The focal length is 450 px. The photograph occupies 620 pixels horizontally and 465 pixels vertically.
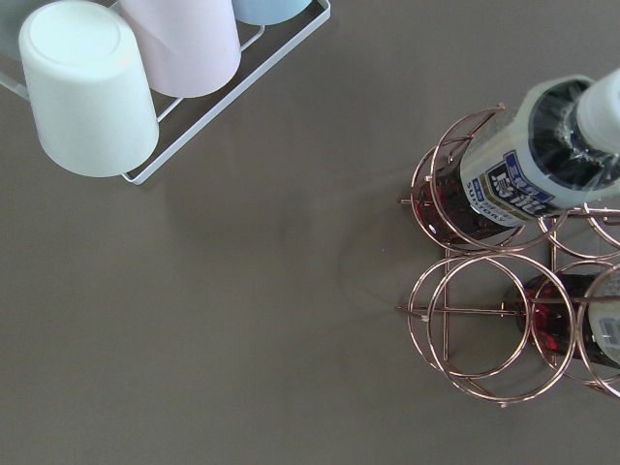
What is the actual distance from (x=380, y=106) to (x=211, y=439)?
0.310 metres

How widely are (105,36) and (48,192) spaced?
201mm

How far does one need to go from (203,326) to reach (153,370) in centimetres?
5.4

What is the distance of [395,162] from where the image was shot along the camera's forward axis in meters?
0.380

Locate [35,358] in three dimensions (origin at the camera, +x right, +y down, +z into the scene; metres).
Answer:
(-0.229, 0.103, 0.373)

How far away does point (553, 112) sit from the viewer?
21.0cm

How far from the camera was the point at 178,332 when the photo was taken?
37.3 centimetres

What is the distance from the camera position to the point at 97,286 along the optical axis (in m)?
0.377

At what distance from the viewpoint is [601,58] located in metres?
0.383

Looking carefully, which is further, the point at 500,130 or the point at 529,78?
the point at 529,78

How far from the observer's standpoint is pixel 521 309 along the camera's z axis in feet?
1.208

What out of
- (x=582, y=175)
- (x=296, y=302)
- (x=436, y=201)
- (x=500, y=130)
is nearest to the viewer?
(x=582, y=175)

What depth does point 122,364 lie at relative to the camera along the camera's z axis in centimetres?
37.2

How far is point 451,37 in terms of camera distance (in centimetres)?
38.6

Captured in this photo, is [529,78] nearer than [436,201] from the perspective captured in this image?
No

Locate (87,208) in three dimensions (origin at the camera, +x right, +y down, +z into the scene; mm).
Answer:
(-189, -22, 381)

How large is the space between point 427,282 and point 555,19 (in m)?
0.251

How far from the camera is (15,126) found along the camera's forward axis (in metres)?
0.386

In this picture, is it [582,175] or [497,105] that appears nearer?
[582,175]

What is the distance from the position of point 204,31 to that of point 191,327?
22.8 centimetres

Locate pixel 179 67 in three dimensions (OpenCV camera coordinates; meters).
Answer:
(-0.079, -0.102, 0.272)

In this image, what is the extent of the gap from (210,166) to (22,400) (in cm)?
24.9

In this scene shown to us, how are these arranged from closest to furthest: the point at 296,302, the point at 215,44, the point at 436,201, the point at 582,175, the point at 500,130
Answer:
the point at 582,175 < the point at 500,130 < the point at 215,44 < the point at 436,201 < the point at 296,302
